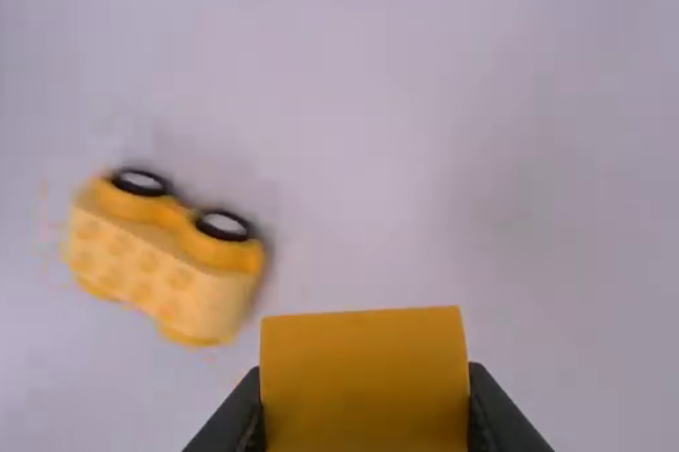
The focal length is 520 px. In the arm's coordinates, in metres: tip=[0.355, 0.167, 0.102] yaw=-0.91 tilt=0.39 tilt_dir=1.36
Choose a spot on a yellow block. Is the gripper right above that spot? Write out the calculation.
Yellow block: at (365, 393)
Spot straight below the gripper: (369, 395)
Offset right in the picture ≈ 0.004 m
Offset up in the picture ≈ 0.010 m
Picture right, in the arm's axes = (cos(yaw), sin(yaw)) = (cos(-0.91), sin(-0.91)) = (0.614, -0.790)
Picture up, in the arm's axes = (-sin(yaw), cos(yaw)) = (0.790, 0.614)
Move = offset right · picture right + offset up · picture up = 0.004 · (0.614, -0.790) + 0.010 · (0.790, 0.614) = (0.010, 0.003) m
New position = tip + move = (0.355, 0.167) + (0.010, 0.003) = (0.365, 0.170) m
Distance to move = √(0.010² + 0.003²) = 0.010 m
Lined up (within 0.02 m)? 0.010 < 0.02, so yes
